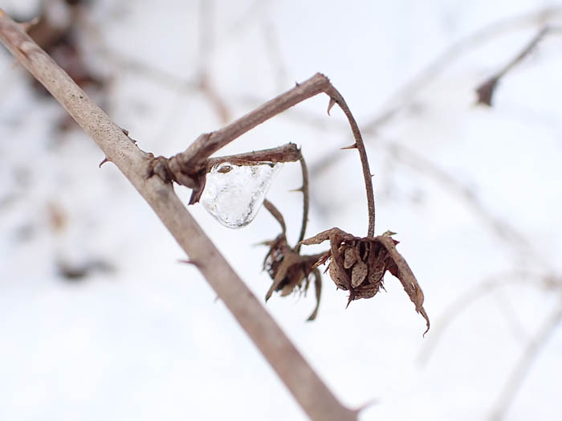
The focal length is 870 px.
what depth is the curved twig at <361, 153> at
4.6 inches.
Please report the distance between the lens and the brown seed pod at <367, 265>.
4.6 inches.
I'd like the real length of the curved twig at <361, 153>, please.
0.8 inches.
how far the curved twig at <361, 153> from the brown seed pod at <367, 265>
0.6 inches.
